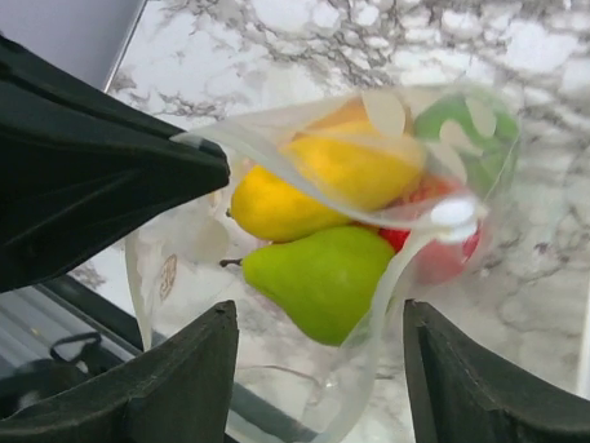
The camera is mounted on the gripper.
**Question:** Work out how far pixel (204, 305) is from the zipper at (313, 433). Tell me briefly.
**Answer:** Pixel (204, 305) and the zipper at (313, 433) are 16.1 centimeters apart.

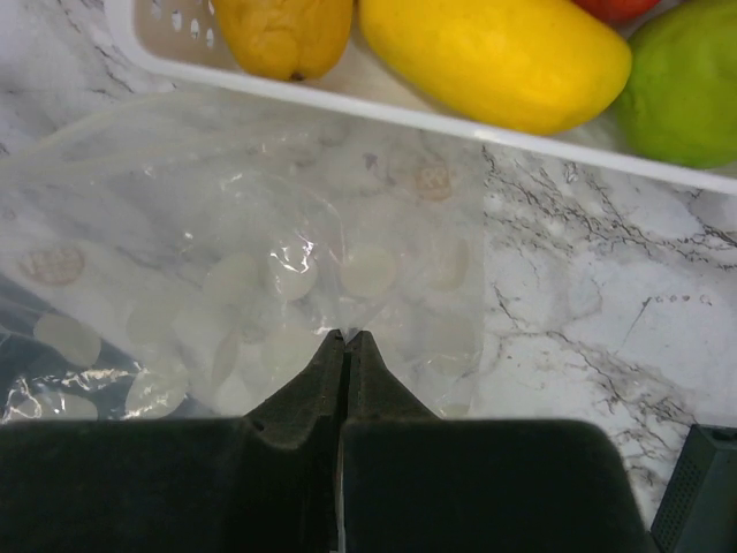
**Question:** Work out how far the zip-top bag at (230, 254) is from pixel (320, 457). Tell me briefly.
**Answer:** The zip-top bag at (230, 254) and pixel (320, 457) are 25.8 centimeters apart.

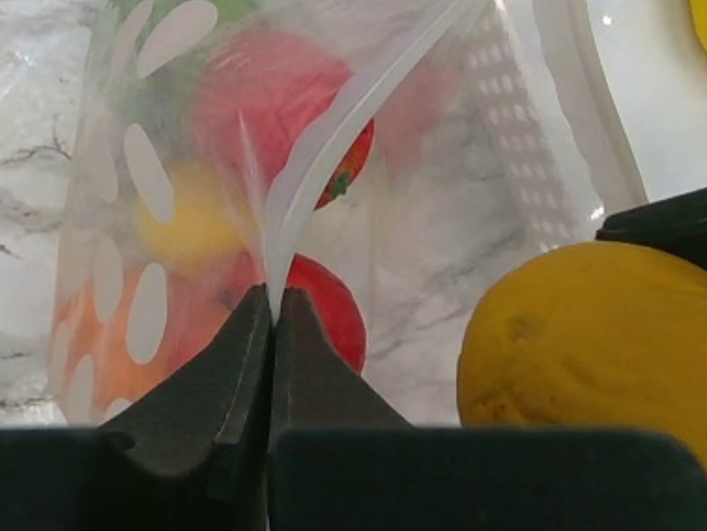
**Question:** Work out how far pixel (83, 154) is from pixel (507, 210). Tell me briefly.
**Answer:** Pixel (83, 154) and pixel (507, 210) are 22.3 centimeters apart.

